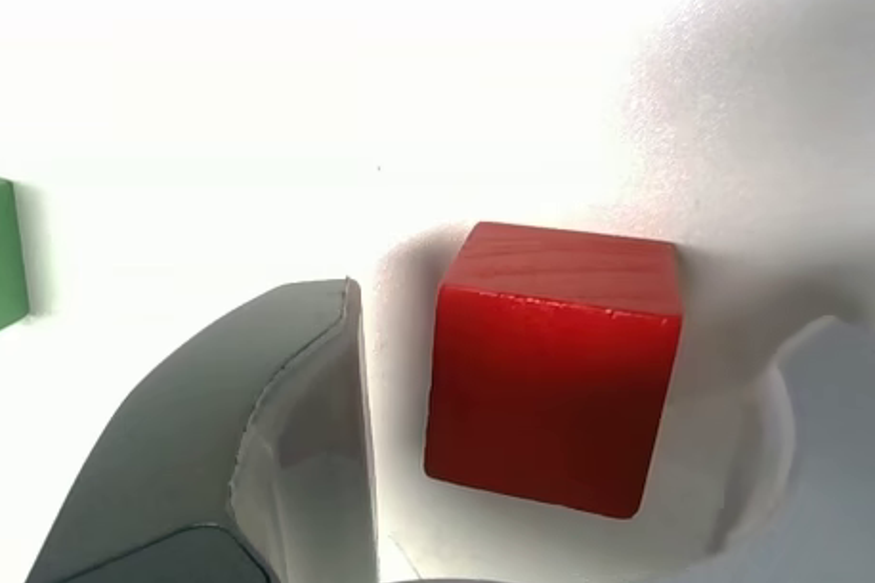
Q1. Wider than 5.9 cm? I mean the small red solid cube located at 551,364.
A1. No

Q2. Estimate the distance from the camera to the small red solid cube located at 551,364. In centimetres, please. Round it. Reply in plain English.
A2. It's roughly 13 cm from the lens.

